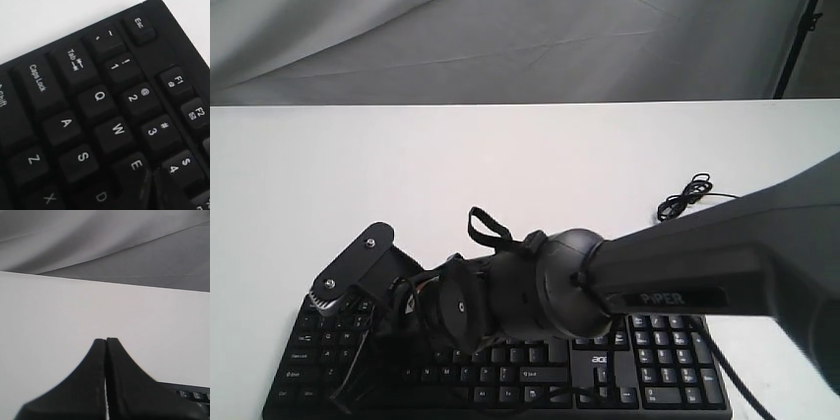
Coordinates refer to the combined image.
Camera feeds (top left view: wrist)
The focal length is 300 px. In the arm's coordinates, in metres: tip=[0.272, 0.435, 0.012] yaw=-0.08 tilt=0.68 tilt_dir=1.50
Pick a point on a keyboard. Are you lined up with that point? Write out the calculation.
Keyboard: pixel (74, 110)
Going straight down, the gripper lands at: (151, 208)
Offset right in the picture ≈ -0.037 m
Offset up in the picture ≈ 0.044 m
Picture right, in the arm's axes = (cos(yaw), sin(yaw)) = (cos(-0.08), sin(-0.08)) = (0.997, -0.080)
Picture up, in the arm's axes = (-sin(yaw), cos(yaw)) = (0.080, 0.997)
Move = offset right × picture right + offset up × picture up = -0.037 × (0.997, -0.080) + 0.044 × (0.080, 0.997) = (-0.033, 0.047) m
New position = tip + move = (0.272, 0.435) + (-0.033, 0.047) = (0.239, 0.482) m
Length of the move = √((-0.033)² + 0.047²) = 0.057 m
Lined up (within 0.02 m)? 0.057 ≥ 0.02, so no
